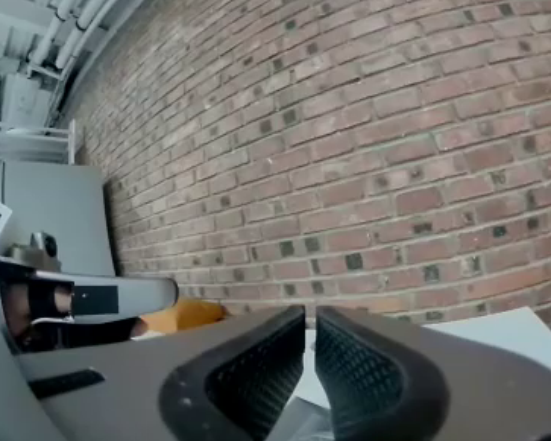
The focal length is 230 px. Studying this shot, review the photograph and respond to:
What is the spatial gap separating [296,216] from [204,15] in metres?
0.90

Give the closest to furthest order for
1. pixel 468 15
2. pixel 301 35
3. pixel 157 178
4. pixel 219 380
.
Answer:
pixel 219 380, pixel 468 15, pixel 301 35, pixel 157 178

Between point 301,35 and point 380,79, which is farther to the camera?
point 301,35

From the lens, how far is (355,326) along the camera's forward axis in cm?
8.4

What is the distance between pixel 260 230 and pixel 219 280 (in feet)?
0.84

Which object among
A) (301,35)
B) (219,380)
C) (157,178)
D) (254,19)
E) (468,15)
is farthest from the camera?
(157,178)

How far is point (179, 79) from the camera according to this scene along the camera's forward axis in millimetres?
800

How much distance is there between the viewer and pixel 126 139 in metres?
1.03

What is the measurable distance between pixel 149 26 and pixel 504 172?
163.4cm

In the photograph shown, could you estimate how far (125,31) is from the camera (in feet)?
3.57

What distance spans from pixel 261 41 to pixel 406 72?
0.46 meters

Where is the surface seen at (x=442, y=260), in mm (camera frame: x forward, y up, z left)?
(435, -100, -371)

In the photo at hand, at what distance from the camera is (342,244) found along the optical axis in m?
0.55

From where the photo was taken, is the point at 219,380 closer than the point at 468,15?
Yes

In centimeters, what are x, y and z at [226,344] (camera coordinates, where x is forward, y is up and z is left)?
(7.0, -4.0, 1.6)

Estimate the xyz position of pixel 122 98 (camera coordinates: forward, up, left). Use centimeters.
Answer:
(106.0, 64.5, 86.9)

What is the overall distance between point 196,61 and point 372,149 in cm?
74.5

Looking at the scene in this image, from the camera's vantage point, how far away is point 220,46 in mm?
684

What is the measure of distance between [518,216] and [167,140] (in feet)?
3.73

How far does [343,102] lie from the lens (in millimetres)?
505

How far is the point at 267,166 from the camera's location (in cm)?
63.3

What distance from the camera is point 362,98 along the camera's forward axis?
480mm

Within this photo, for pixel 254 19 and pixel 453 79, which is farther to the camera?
pixel 254 19
